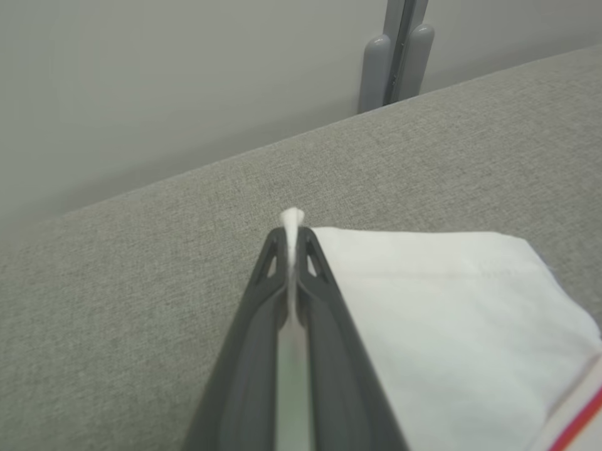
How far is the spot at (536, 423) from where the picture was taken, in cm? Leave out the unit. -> 10.8
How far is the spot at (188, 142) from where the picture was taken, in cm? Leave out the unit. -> 49.0
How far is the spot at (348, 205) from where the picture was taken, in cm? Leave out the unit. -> 16.3
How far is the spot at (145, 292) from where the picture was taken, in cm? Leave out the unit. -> 14.9
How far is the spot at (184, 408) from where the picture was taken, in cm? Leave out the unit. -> 12.0
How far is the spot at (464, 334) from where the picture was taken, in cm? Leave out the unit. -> 12.7
